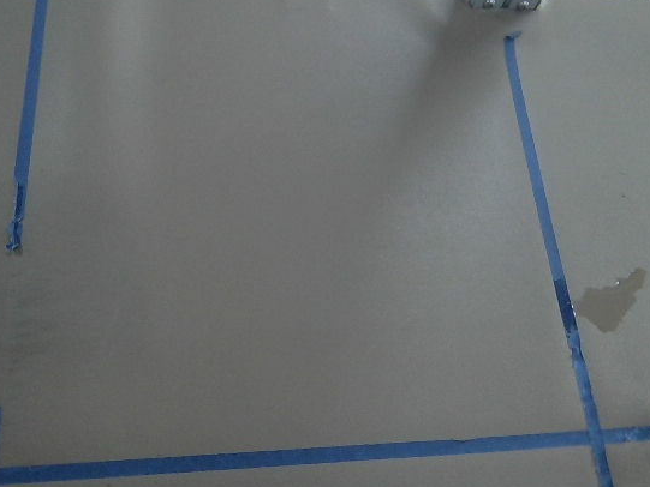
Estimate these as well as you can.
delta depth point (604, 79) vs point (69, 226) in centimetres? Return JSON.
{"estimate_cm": 11.4}
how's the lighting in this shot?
It's fairly dim, with soft shading across the surface.
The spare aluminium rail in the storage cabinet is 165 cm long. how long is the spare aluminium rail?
165 cm
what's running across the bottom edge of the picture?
a strip of blue tape
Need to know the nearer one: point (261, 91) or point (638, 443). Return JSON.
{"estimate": "point (638, 443)"}
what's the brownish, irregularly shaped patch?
It looks like a stain or worn spot on the grey surface.
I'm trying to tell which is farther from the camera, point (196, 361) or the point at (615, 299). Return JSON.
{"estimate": "point at (615, 299)"}
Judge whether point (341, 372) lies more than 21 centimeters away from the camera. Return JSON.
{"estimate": true}
